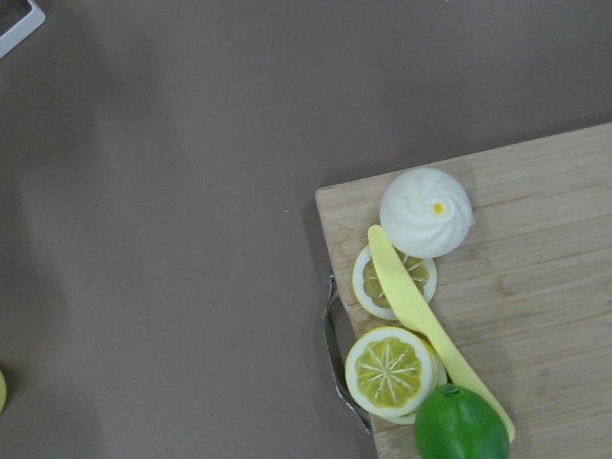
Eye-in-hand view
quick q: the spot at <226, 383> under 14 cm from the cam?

no

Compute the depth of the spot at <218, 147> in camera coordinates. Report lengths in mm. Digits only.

332

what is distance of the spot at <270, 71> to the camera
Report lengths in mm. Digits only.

334

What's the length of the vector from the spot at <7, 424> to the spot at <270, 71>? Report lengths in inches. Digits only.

12.7

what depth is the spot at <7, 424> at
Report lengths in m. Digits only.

0.322

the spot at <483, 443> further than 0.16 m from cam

yes

